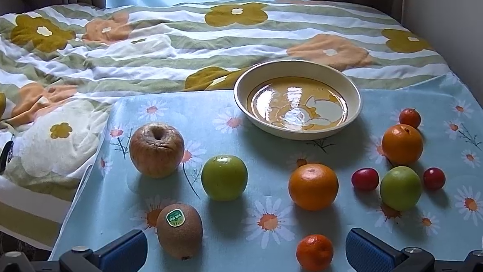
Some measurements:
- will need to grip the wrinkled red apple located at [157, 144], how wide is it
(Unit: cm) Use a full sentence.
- A grasp on the wrinkled red apple located at [157, 144] requires a jaw opening of about 6.9 cm.
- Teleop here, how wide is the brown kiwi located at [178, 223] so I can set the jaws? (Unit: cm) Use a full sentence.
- Side to side, the width of the brown kiwi located at [178, 223] is about 4.8 cm.
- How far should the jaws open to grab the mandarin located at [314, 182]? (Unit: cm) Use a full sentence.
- The mandarin located at [314, 182] is roughly 5.7 cm across.
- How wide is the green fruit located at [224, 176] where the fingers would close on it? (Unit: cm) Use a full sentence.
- In reality, the green fruit located at [224, 176] is 5.3 cm wide.
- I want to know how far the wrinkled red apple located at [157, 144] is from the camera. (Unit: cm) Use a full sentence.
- From the look of it, the wrinkled red apple located at [157, 144] is 36.2 cm from the camera.
